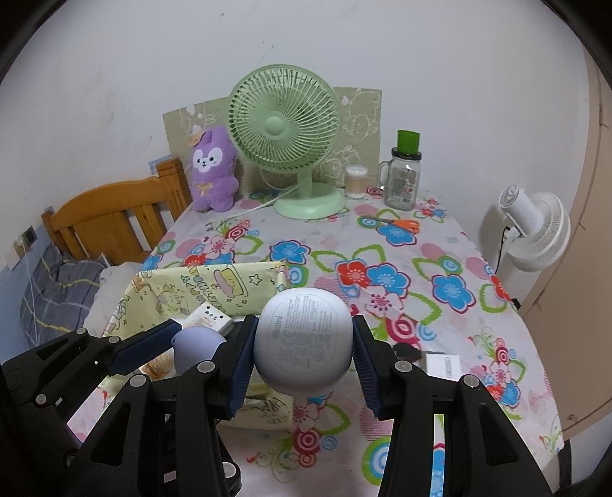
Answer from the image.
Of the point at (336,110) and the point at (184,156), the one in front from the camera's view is the point at (336,110).
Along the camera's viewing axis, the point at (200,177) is 51 cm out.
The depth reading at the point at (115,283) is 47 cm.
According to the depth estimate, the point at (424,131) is 51 cm from the camera.
